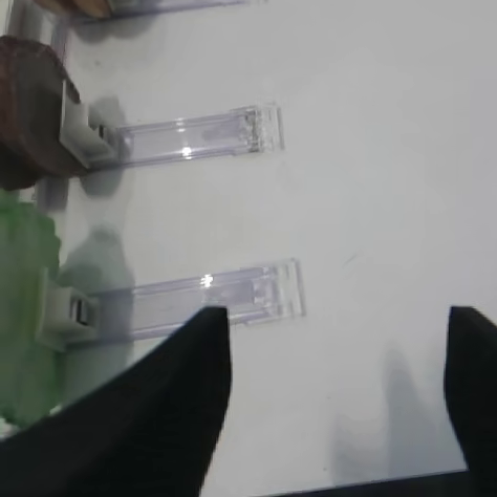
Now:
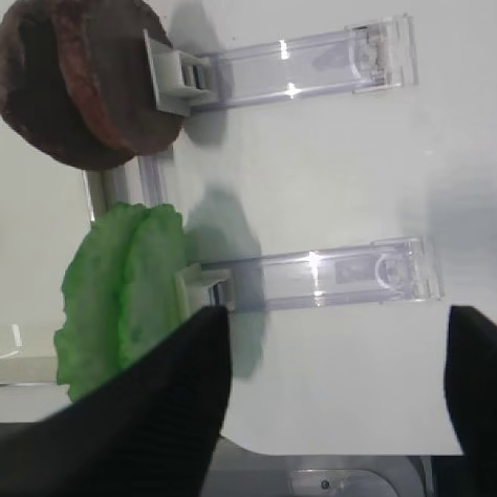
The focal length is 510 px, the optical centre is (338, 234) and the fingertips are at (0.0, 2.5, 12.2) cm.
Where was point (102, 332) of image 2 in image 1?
out of view
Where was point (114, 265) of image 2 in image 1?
out of view
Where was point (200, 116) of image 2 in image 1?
[98, 174]
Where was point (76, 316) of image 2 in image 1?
out of view
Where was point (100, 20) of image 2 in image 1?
[29, 59]
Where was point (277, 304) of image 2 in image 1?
[141, 334]
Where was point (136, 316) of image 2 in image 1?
out of view
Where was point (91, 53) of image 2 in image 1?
[15, 70]
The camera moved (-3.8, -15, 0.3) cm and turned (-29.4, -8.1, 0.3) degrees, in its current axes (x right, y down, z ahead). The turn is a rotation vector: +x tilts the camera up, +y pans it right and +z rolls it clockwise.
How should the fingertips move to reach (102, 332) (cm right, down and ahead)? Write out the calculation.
Match in image 1: out of view, so can't triangulate
Depth ≈ 21.7 cm
Right of the camera ≈ -9.9 cm
Down from the camera ≈ 4.1 cm
From the fingertips = (right, down, depth) - fingertips = (-9.9, 4.1, 21.7) - (0.0, 2.5, 12.2) = (-9.9, 1.6, 9.5) cm
Would closing now pinch that exact spot? no
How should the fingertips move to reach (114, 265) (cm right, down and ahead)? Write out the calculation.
Match in image 1: out of view, so can't triangulate
Depth ≈ 23.1 cm
Right of the camera = (x - centre x) * depth / focal length = (114 - 338) * 23.1 / 510 = -10.1 cm
Down from the camera = (y - centre y) * depth / focal length = (265 - 234) * 23.1 / 510 = 1.4 cm
From the fingertips = (right, down, depth) - fingertips = (-10.1, 1.4, 23.1) - (0.0, 2.5, 12.2) = (-10.1, -1.1, 10.9) cm
Would closing now pinch that exact spot? no
